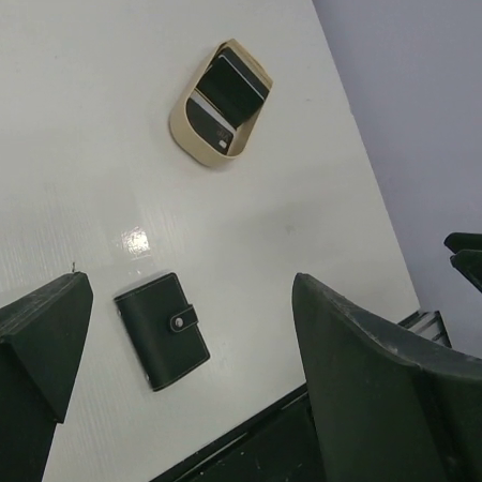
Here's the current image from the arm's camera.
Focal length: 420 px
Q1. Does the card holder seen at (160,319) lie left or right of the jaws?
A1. Left.

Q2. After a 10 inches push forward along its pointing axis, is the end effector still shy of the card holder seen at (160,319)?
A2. No.

